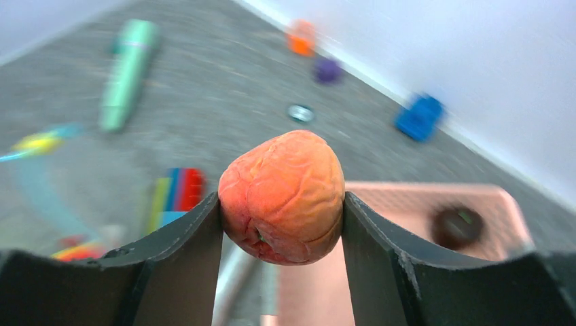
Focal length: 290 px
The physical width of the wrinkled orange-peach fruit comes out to 5.4 centimeters.
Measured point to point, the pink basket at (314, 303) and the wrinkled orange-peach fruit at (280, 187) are 29.5 centimeters apart.
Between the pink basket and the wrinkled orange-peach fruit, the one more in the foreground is the wrinkled orange-peach fruit.
